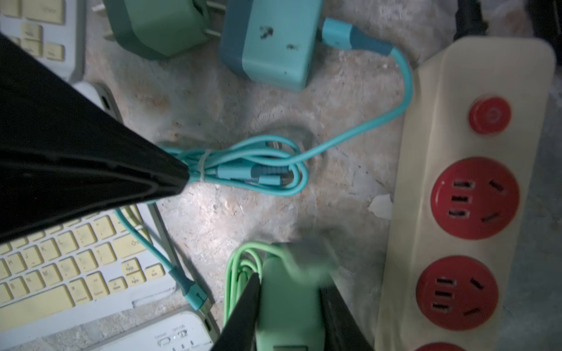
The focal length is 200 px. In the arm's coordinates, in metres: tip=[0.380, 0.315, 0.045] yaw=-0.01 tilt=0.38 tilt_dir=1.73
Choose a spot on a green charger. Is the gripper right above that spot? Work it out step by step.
Green charger: at (289, 310)
Going straight down, the gripper lands at: (287, 285)
Error right in the image ≈ 0.002 m
Error up in the image ≈ 0.004 m
Image right, in the arm's axes = (cos(yaw), sin(yaw)) = (cos(-0.01), sin(-0.01)) = (1.000, -0.010)
Image up, in the arm's axes = (-sin(yaw), cos(yaw)) = (0.010, 1.000)
Move = error right × image right + error up × image up = 0.002 × (1.000, -0.010) + 0.004 × (0.010, 1.000) = (0.002, 0.004) m
Target = tip + move = (0.380, 0.315) + (0.002, 0.004) = (0.382, 0.319) m
Distance to move = √(0.002² + 0.004²) = 0.004 m
Lined up (within 0.02 m)? 0.004 < 0.02, so yes
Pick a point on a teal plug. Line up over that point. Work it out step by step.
Teal plug: at (194, 296)
Going straight down, the gripper lands at: (287, 285)
Error right in the image ≈ -0.068 m
Error up in the image ≈ -0.034 m
Image right, in the arm's axes = (cos(yaw), sin(yaw)) = (cos(-0.01), sin(-0.01)) = (1.000, -0.010)
Image up, in the arm's axes = (-sin(yaw), cos(yaw)) = (0.010, 1.000)
Move = error right × image right + error up × image up = -0.068 × (1.000, -0.010) + (-0.034) × (0.010, 1.000) = (-0.068, -0.033) m
Target = tip + move = (0.380, 0.315) + (-0.068, -0.033) = (0.312, 0.282) m
Distance to move = √((-0.068)² + (-0.033)²) = 0.076 m
Lined up already (within 0.02 m)? 0.076 ≥ 0.02, so no
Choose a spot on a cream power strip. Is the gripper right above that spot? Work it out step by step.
Cream power strip: at (474, 76)
Going straight down, the gripper lands at: (287, 285)
Error right in the image ≈ 0.082 m
Error up in the image ≈ 0.092 m
Image right, in the arm's axes = (cos(yaw), sin(yaw)) = (cos(-0.01), sin(-0.01)) = (1.000, -0.010)
Image up, in the arm's axes = (-sin(yaw), cos(yaw)) = (0.010, 1.000)
Move = error right × image right + error up × image up = 0.082 × (1.000, -0.010) + 0.092 × (0.010, 1.000) = (0.083, 0.091) m
Target = tip + move = (0.380, 0.315) + (0.083, 0.091) = (0.463, 0.406) m
Distance to move = √(0.083² + 0.091²) = 0.123 m
Lined up (within 0.02 m)? 0.123 ≥ 0.02, so no
